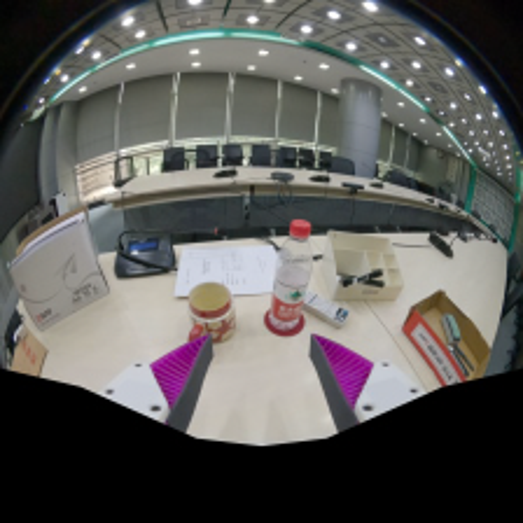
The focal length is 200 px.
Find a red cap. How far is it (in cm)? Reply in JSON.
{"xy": [297, 227], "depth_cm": 29.9}
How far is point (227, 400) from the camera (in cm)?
27.4
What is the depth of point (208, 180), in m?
1.585
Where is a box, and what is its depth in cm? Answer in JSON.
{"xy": [346, 253], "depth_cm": 52.5}
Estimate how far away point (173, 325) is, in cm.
39.4
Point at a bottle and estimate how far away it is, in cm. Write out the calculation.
Pixel: (295, 257)
Endpoints: (276, 275), (306, 280)
Size in the image = sqrt((306 - 276)^2 + (280 - 275)^2) = 30 px
Actual size ≈ 5.1 cm
Distance from the camera = focal length * actual size / size in the image = 200 * 5.1 / 30 = 34.0 cm
